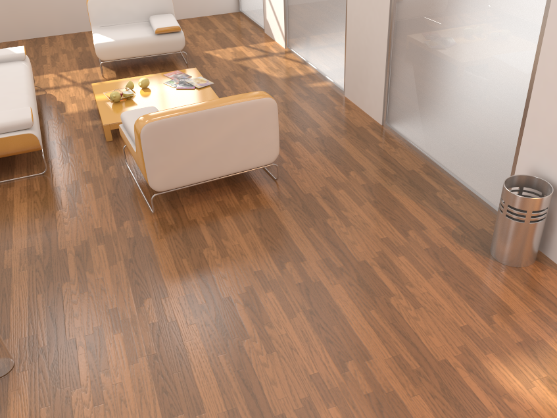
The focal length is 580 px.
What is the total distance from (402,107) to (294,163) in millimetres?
961

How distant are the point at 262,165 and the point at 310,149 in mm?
677

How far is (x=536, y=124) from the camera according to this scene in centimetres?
314

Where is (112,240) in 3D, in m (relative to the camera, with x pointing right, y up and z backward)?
(-1.02, -0.19, -3.58)

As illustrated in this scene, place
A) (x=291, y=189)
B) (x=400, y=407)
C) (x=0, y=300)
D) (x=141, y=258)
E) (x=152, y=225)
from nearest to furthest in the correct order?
(x=400, y=407) → (x=0, y=300) → (x=141, y=258) → (x=152, y=225) → (x=291, y=189)

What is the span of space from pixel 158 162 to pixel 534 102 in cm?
219

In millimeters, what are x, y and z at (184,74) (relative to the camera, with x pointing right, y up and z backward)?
(-895, 1277, -5547)

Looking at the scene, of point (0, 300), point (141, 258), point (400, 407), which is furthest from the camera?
point (141, 258)

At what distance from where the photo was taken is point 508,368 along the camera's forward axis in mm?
2630

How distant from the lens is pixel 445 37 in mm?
3772

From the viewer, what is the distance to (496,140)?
3.52 meters

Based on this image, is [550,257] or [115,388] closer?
[115,388]

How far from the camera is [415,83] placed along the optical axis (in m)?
4.23

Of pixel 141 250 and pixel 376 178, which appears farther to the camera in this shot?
pixel 376 178

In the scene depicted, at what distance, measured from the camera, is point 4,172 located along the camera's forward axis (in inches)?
171

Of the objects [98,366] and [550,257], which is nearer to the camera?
[98,366]

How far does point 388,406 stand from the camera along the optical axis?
2484 mm

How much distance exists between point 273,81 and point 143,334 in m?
3.46

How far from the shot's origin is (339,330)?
287cm

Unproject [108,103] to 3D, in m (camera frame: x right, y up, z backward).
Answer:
(-1.46, 0.91, -5.02)

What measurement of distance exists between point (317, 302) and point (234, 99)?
4.66 feet

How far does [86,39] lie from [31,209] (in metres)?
3.96

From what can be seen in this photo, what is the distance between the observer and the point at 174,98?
16.6 ft
